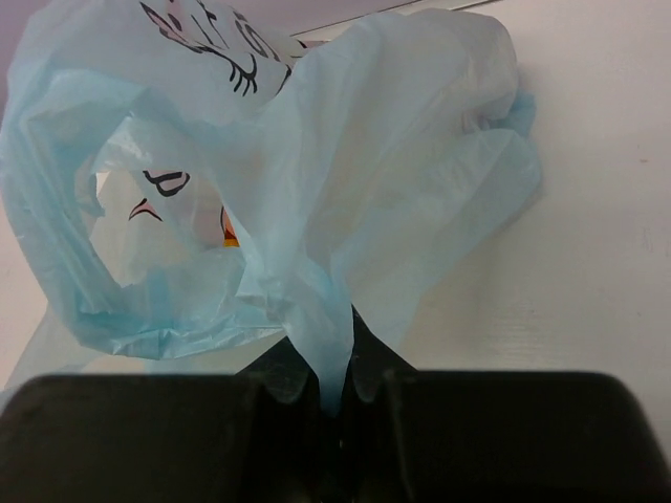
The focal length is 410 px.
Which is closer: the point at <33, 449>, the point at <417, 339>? point at <33, 449>
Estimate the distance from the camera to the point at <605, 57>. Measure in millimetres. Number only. 297
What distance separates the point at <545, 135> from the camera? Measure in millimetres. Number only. 301
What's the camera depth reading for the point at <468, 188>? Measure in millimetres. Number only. 308
